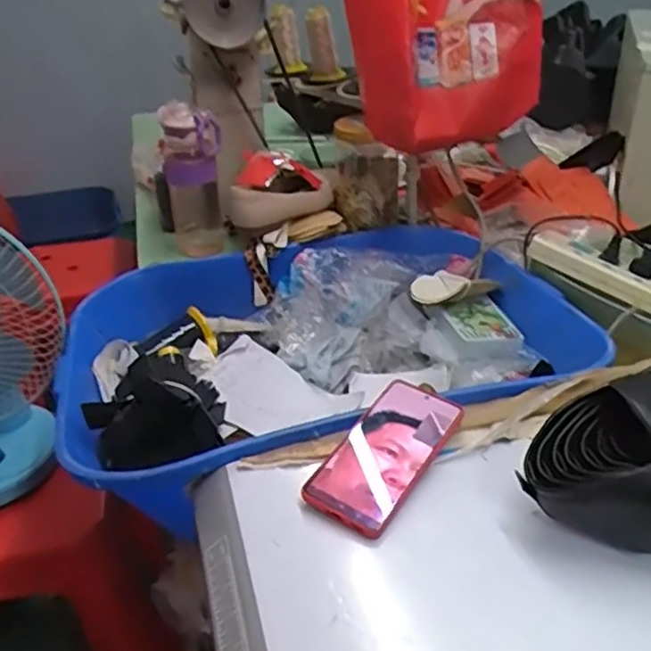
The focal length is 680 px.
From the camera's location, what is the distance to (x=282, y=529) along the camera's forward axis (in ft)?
1.861

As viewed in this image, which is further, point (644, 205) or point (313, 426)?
point (644, 205)

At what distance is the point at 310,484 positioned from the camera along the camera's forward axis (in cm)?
58.7

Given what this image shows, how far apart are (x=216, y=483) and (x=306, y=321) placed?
39.4 centimetres

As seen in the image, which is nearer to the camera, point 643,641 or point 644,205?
point 643,641

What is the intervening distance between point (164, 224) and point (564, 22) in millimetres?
1739

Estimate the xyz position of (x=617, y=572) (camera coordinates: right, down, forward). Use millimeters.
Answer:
(224, 190, 520)

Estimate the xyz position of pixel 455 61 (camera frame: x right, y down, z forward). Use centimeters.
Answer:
(18.0, -36.6, 94.2)

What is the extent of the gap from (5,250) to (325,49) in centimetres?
67.4

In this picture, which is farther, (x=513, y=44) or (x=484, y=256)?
(x=484, y=256)

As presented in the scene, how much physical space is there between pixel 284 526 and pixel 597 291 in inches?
22.31

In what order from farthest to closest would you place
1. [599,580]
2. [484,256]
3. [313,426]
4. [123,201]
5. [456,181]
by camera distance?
[123,201] → [456,181] → [484,256] → [313,426] → [599,580]

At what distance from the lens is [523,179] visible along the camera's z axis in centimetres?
110.3

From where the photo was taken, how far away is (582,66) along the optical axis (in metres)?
1.621

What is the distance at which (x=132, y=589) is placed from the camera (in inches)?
40.86

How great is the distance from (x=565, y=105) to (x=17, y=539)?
1.457 m

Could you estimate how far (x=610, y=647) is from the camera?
18.60 inches

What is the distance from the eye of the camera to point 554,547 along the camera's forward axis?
545 mm

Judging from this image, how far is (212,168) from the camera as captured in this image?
104.4 centimetres

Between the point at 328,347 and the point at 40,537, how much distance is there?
0.480 meters

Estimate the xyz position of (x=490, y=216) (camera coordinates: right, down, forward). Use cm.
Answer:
(26.9, -17.8, 110.3)

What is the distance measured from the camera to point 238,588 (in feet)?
1.713

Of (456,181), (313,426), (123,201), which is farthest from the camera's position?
(123,201)
